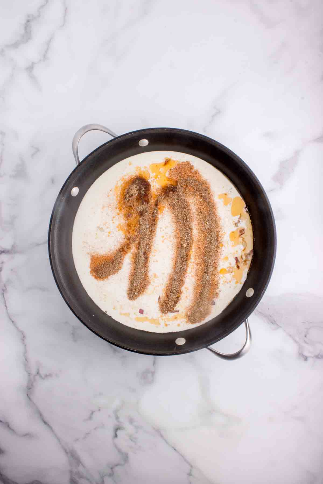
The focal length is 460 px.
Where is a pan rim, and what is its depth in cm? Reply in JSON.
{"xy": [178, 333], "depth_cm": 66.7}
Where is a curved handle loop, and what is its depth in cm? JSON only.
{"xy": [83, 132], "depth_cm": 61.2}
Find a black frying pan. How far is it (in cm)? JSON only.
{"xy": [72, 207], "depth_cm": 64.4}
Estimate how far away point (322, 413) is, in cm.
72.4
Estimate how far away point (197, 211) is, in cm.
65.7
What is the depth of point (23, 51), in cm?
68.2
